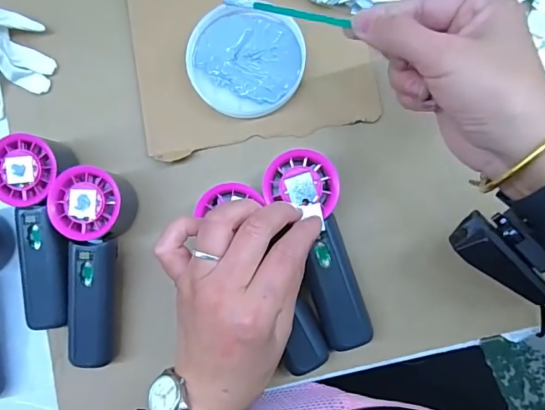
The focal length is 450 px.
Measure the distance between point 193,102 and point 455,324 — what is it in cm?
29.1

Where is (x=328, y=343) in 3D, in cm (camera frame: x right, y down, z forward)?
(4.3, 10.7, 35.1)

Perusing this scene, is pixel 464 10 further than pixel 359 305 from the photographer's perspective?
No

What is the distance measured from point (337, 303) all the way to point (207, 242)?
12.3cm

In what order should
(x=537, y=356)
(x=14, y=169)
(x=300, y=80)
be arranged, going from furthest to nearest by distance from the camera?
(x=537, y=356), (x=300, y=80), (x=14, y=169)

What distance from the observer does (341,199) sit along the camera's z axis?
393mm

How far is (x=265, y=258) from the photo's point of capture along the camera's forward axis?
28.1cm

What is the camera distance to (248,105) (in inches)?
15.37

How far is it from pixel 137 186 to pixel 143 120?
0.059m

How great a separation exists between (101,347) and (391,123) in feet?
0.991

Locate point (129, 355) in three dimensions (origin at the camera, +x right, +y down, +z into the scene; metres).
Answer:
(-0.125, 0.131, 0.391)

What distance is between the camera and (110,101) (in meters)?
0.396

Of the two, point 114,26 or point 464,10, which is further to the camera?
point 114,26

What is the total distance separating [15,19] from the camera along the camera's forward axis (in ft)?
1.275

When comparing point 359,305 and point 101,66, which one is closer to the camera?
point 359,305

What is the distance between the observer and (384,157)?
38.8 centimetres

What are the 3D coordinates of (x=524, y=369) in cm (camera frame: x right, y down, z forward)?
(57.6, 37.5, 105.4)

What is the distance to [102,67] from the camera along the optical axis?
400 millimetres

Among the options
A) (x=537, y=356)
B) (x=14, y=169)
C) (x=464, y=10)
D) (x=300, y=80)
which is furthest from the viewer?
(x=537, y=356)

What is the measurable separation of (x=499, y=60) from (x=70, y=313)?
13.55 inches

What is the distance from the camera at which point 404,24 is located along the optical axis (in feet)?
0.866

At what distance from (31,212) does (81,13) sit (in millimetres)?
188

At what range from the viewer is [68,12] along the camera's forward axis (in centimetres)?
40.0
